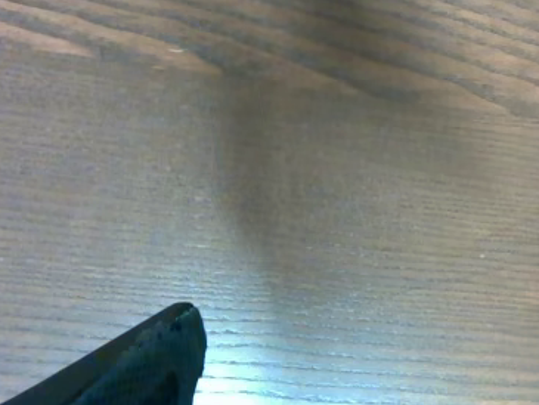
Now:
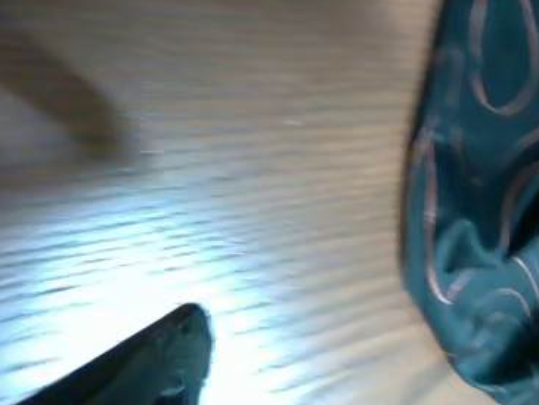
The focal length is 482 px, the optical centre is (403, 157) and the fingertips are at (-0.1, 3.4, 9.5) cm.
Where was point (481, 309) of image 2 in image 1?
out of view
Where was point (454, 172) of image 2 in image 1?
out of view
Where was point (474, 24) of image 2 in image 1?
out of view
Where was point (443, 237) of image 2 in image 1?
out of view
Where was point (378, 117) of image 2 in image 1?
[533, 261]
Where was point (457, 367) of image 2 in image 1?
out of view
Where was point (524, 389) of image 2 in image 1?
out of view
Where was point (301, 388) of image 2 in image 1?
out of view
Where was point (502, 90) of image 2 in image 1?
out of view
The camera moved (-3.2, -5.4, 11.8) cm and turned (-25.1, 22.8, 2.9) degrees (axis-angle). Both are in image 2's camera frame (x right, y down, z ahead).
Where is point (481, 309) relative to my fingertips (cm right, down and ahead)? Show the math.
In image 1: out of view, so can't triangulate
Depth by eye ≈ 21.4 cm
Right of the camera = (x - centre x) × depth / focal length = (481 - 403) × 21.4 / 482 = 3.5 cm
Down from the camera = (y - centre y) × depth / focal length = (309 - 157) × 21.4 / 482 = 6.7 cm
Offset = (right, down, depth) - fingertips = (3.5, 6.7, 21.4) - (-0.1, 3.4, 9.5) = (3.6, 3.3, 11.9) cm
Is that point where the fingertips would close? no
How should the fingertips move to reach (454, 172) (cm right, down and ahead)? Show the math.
In image 1: out of view, so can't triangulate
Depth by eye ≈ 18.6 cm
Right of the camera = (x - centre x) × depth / focal length = (454 - 403) × 18.6 / 482 = 2.0 cm
Down from the camera = (y - centre y) × depth / focal length = (172 - 157) × 18.6 / 482 = 0.6 cm
Offset = (right, down, depth) - fingertips = (2.0, 0.6, 18.6) - (-0.1, 3.4, 9.5) = (2.1, -2.8, 9.1) cm
Is that point where the fingertips would close? no
